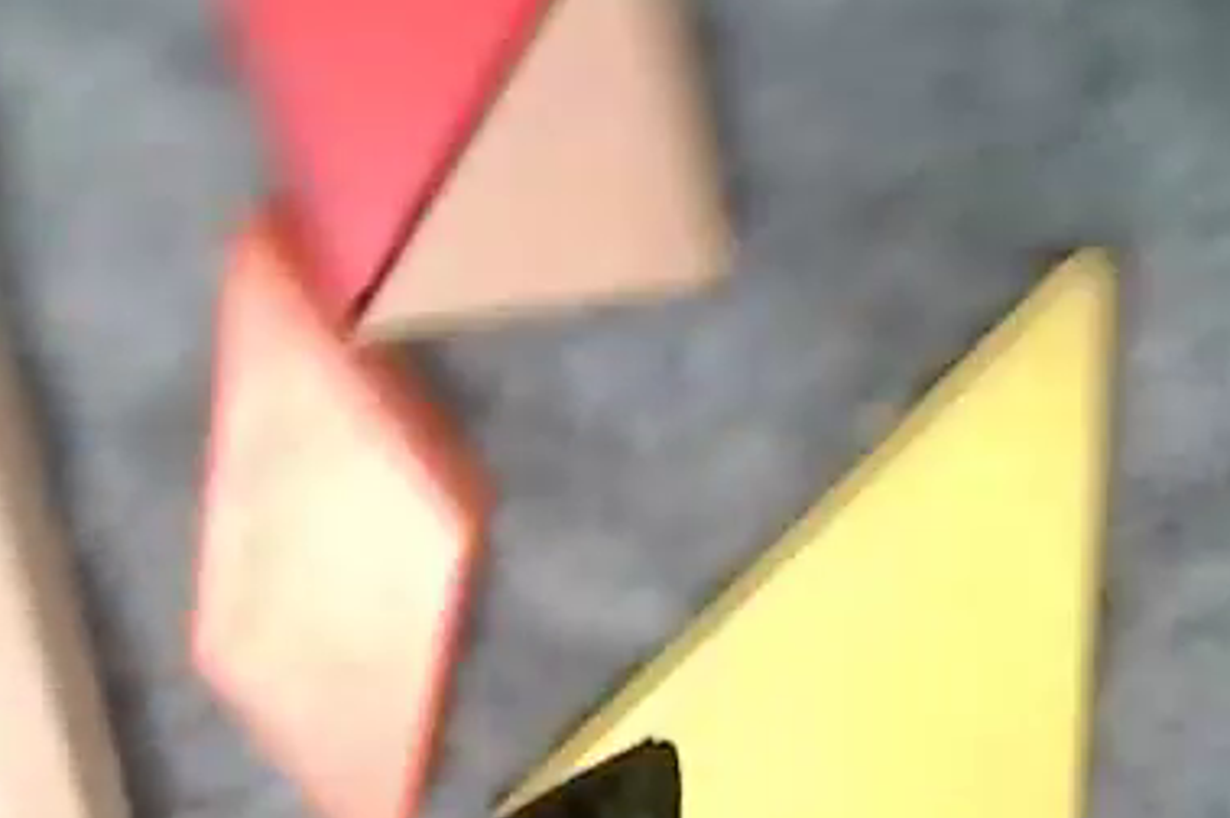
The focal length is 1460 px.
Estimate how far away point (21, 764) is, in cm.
15.9
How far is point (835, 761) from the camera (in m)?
0.162
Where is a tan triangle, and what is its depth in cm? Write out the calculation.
Pixel: (579, 199)
Endpoints: (502, 92), (729, 232)
Size in the image = sqrt((729 - 502)**2 + (232 - 92)**2) = 267 px
True size ~ 2.3 cm
Depth = focal length * true size / size in the image = 1460 * 2.3 / 267 = 12.6 cm
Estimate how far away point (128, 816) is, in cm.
17.0
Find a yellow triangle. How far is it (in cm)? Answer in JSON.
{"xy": [874, 706], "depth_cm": 15.8}
